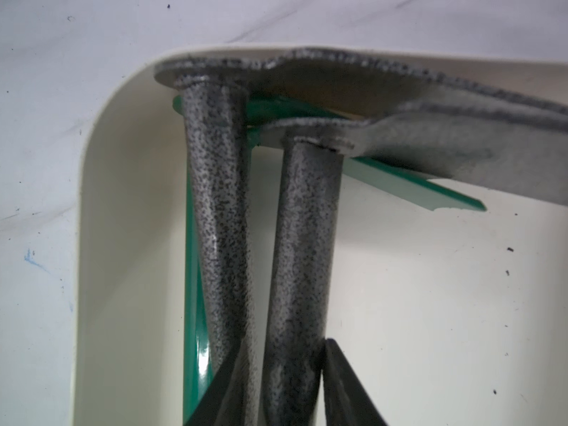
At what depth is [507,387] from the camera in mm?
158

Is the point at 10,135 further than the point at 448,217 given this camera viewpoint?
Yes

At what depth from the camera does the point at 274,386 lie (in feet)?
0.238

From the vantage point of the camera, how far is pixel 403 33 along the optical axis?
0.503ft

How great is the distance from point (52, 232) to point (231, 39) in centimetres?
19.2

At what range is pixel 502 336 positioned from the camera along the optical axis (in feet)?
0.511

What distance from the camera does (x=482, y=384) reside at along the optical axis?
6.23 inches

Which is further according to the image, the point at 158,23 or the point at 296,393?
the point at 158,23

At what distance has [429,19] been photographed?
152 millimetres

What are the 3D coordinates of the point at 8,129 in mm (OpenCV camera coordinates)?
(-214, -61, 176)

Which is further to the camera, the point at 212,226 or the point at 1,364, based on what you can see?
the point at 1,364

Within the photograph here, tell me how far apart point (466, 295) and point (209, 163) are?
17.1 centimetres

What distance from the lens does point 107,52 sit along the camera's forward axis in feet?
0.549

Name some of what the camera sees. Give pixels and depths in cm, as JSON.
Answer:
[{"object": "boxed grey hoe", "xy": [303, 240], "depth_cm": 8.0}]

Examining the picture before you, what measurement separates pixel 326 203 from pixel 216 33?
150 millimetres

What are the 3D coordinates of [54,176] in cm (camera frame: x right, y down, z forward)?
(-17.7, -2.6, 17.6)

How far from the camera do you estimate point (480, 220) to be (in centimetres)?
15.2

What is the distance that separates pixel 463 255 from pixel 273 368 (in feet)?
0.454
